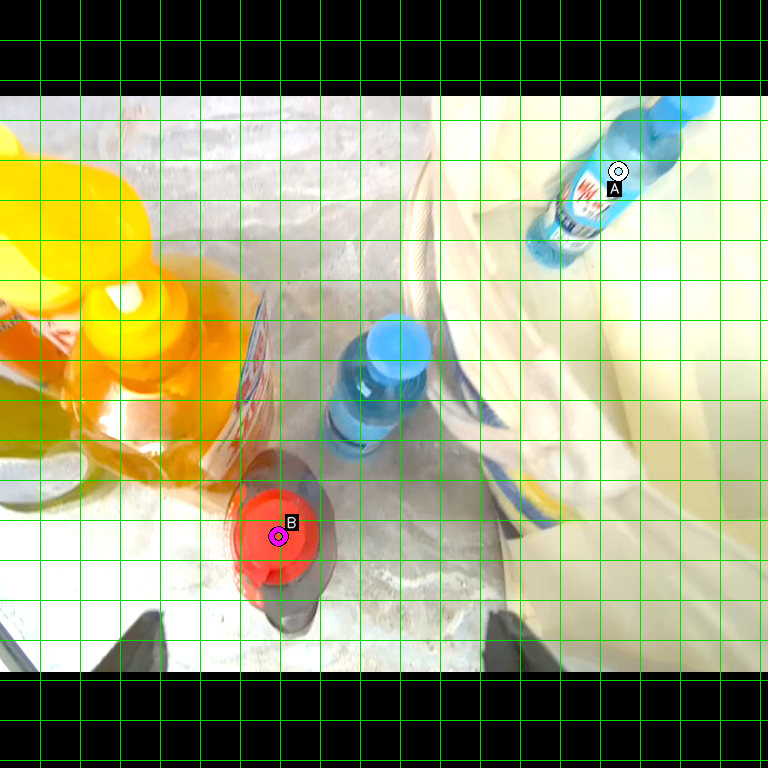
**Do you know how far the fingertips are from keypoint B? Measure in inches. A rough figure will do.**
That's about 3 inches.

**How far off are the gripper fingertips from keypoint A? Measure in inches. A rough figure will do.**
The gap is 14 inches.

